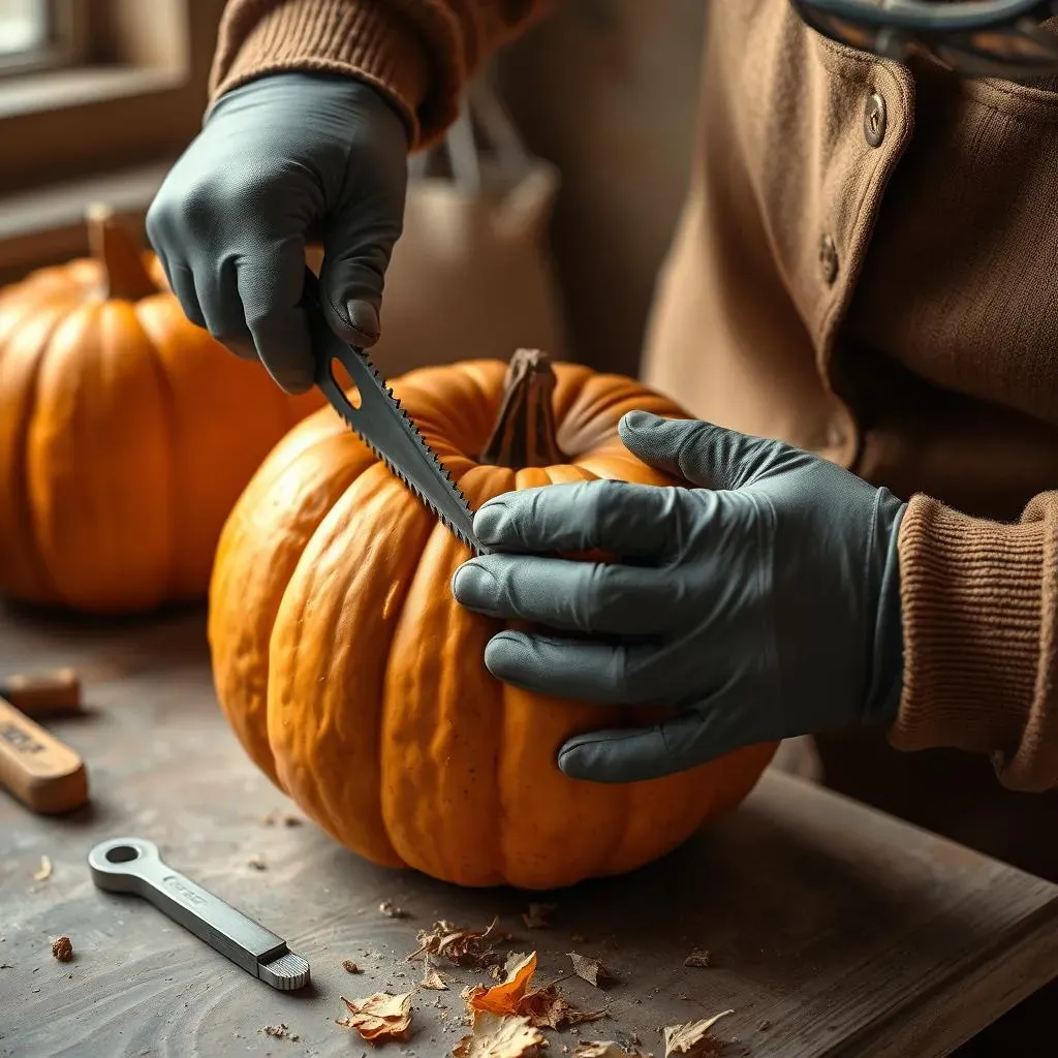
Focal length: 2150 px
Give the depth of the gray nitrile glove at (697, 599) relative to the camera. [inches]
34.5 in
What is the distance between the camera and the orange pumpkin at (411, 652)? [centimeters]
91.2 cm
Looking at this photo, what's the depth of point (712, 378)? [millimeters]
1229 mm
